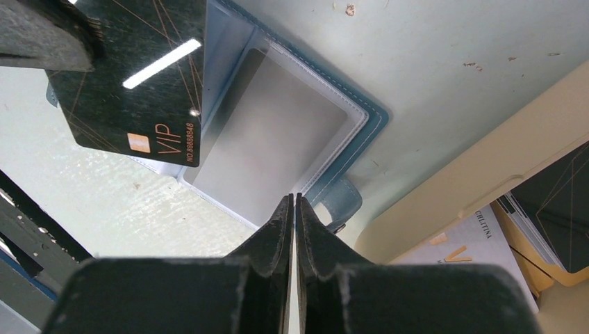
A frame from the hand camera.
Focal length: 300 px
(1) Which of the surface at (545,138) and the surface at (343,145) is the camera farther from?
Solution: surface at (343,145)
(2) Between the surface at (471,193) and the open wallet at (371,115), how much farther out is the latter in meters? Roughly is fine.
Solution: 0.03
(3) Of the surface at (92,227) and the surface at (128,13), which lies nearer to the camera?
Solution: surface at (128,13)
